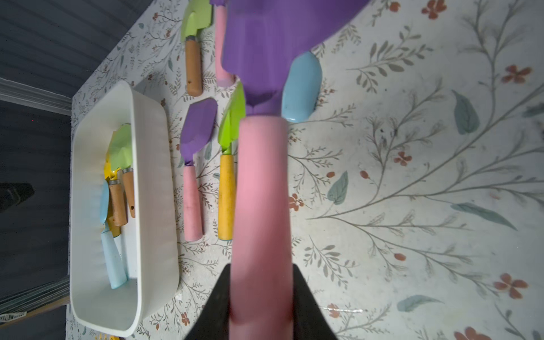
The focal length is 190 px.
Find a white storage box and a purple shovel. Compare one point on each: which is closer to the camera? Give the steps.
White storage box: pixel (108, 309), depth ≈ 31.8 cm
Purple shovel: pixel (197, 129), depth ≈ 28.1 cm
Compare the depths: 28.1 < 31.8
Answer: purple shovel
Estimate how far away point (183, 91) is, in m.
0.341
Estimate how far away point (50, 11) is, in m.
0.431
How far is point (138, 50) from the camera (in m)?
0.436
